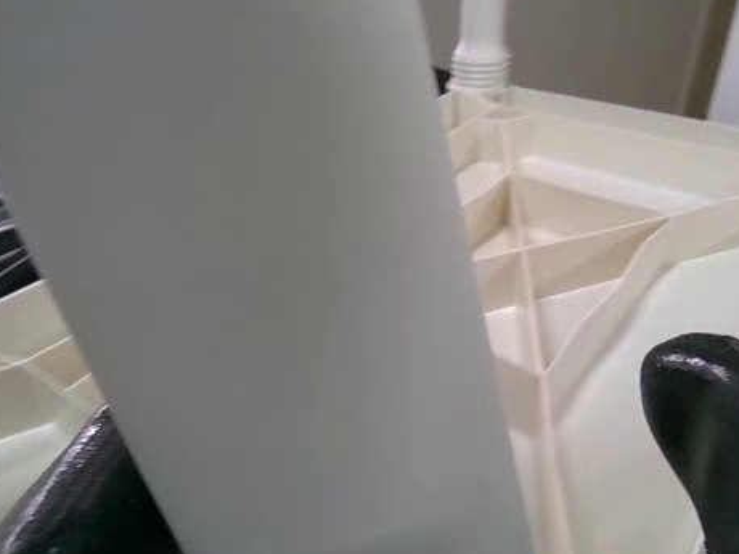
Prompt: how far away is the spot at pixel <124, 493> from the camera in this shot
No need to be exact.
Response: 6 centimetres

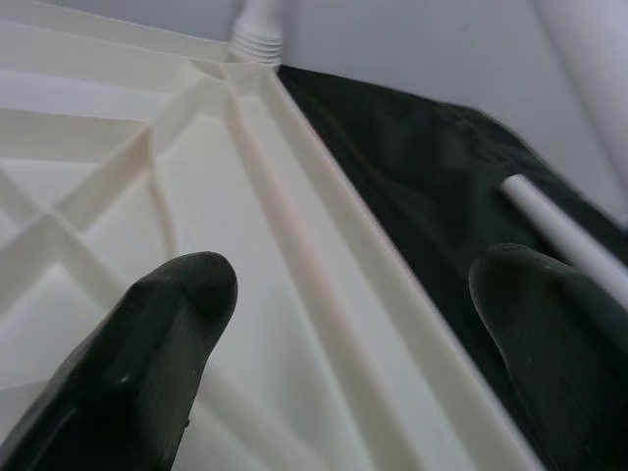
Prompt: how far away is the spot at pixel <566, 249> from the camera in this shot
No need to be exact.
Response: 37 centimetres

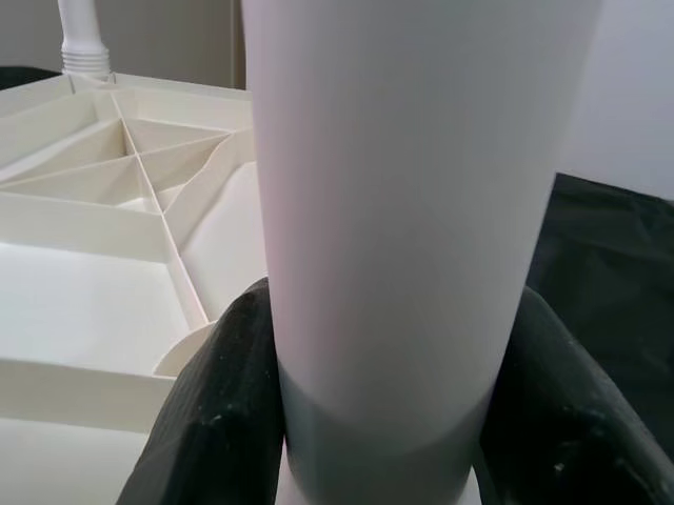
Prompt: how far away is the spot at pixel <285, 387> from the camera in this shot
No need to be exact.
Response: 6 centimetres

